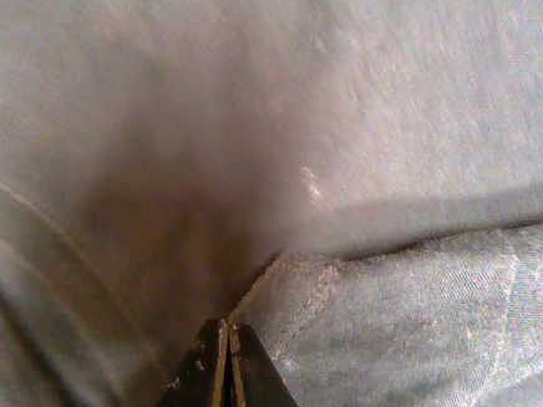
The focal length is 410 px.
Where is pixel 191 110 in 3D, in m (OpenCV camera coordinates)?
(-0.021, -0.025, 0.105)

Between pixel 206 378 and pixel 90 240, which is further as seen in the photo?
pixel 90 240

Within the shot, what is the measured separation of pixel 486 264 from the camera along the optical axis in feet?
0.375

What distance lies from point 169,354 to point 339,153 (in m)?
0.073

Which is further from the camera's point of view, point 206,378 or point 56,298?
point 56,298

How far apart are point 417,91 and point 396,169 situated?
21 mm

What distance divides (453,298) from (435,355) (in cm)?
1.7

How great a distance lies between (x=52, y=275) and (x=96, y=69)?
0.059m

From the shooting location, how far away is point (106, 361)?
0.112 meters

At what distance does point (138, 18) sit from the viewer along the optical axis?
0.101 metres

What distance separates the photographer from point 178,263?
0.111m

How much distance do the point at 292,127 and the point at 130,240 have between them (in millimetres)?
54

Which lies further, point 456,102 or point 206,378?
point 456,102

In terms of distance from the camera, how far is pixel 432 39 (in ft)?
0.357

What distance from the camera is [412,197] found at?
11.3cm

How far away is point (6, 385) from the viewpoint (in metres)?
0.112

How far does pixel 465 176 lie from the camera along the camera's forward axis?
0.112m

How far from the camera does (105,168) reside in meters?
0.107

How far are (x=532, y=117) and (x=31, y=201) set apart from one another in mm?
137

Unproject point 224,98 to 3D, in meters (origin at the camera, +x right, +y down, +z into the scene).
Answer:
(-0.012, -0.027, 0.105)

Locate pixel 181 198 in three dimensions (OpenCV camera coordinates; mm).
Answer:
(-25, -1, 109)
